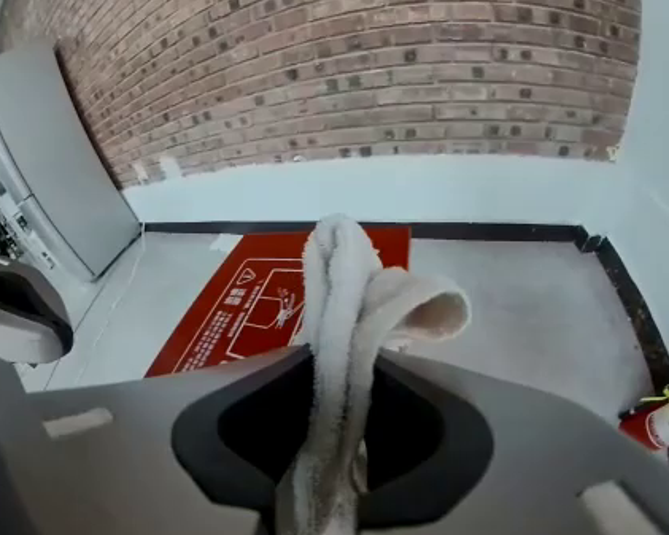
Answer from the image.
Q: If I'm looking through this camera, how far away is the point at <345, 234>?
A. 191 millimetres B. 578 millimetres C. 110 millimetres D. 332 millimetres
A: C.
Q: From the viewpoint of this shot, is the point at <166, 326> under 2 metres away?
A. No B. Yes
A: B.
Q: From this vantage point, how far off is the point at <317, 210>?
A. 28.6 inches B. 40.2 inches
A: B.
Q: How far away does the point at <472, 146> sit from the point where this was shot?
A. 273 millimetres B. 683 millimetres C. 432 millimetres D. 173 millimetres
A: B.
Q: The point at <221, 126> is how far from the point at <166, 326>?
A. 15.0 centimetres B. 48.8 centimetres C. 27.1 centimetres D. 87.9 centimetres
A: D.
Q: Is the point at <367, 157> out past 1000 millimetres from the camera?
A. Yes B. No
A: B.
